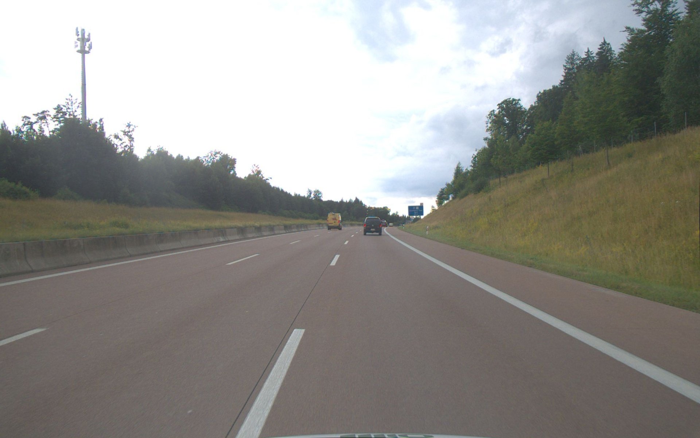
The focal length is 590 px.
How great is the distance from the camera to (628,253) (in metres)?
20.4

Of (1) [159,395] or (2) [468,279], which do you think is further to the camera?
(2) [468,279]

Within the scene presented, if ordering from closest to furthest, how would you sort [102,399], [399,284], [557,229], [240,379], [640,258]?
[102,399]
[240,379]
[399,284]
[640,258]
[557,229]

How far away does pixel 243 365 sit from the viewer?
612 cm

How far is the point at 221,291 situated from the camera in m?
12.4

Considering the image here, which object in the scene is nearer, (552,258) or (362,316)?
(362,316)

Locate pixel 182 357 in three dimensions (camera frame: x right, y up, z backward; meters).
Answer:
(-1.92, -1.50, -6.53)

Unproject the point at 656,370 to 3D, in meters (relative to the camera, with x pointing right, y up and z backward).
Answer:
(3.13, -1.53, -6.13)

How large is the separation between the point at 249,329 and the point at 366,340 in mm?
1706

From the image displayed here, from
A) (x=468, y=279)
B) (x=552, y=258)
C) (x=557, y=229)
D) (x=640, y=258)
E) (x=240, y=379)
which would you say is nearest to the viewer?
(x=240, y=379)

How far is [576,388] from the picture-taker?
17.8ft

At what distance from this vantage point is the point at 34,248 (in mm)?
16647

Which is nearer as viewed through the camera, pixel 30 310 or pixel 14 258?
pixel 30 310

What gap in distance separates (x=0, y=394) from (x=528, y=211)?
41.2m

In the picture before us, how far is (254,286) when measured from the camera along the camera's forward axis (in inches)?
528

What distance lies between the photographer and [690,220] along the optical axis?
805 inches

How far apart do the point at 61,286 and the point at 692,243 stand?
57.6ft

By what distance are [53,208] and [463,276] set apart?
6870cm

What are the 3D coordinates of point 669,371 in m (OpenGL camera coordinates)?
(3.23, -1.53, -6.07)

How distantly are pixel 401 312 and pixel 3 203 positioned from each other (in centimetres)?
6528

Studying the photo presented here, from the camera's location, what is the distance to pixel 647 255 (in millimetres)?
17254

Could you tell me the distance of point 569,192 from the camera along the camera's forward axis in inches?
1635

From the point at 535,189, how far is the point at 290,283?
45245 millimetres
